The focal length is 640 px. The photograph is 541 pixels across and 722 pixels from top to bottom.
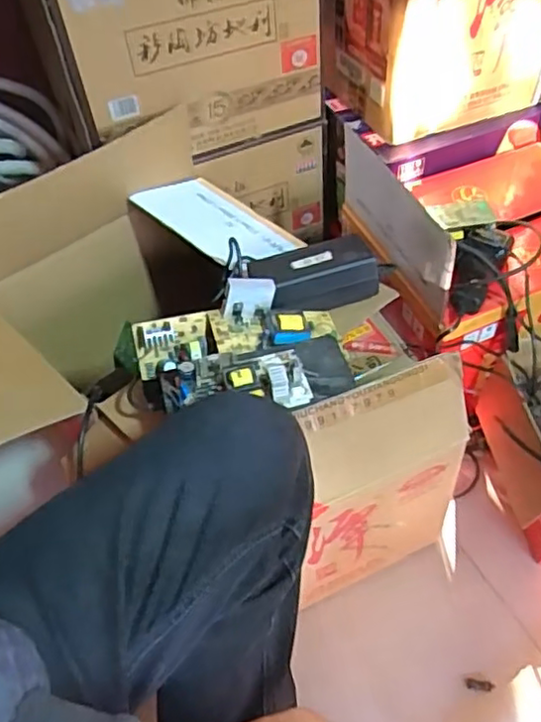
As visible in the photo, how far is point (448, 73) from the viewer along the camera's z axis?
0.924 meters

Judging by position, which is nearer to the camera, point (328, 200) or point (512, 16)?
point (512, 16)

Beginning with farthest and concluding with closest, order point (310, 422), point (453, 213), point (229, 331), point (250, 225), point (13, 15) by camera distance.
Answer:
point (13, 15), point (250, 225), point (453, 213), point (229, 331), point (310, 422)

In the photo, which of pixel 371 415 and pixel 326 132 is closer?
pixel 371 415

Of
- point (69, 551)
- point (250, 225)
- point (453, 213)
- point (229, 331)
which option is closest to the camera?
point (69, 551)

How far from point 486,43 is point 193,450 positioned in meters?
0.777

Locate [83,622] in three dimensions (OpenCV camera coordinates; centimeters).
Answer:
(-12.1, 16.9, 43.4)

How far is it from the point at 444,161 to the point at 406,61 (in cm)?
19.7

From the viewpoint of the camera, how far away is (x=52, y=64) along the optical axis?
1121 millimetres

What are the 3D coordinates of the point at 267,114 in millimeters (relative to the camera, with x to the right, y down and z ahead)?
(-5, -395, 1014)

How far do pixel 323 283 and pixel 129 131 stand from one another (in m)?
0.394

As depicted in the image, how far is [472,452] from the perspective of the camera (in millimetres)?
992

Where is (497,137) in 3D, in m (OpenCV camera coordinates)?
(0.373, -0.366, 1.013)

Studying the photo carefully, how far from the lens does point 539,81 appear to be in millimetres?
980

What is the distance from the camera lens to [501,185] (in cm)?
107.2

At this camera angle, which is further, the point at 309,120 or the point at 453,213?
the point at 309,120

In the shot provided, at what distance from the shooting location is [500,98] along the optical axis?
98.5 cm

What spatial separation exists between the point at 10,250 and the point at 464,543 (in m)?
0.754

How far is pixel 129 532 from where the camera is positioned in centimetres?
45.7

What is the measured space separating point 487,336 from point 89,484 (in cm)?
58.1

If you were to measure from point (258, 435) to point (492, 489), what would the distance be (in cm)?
60.1

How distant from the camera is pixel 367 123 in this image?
1.005 metres

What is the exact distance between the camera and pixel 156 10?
0.831 m
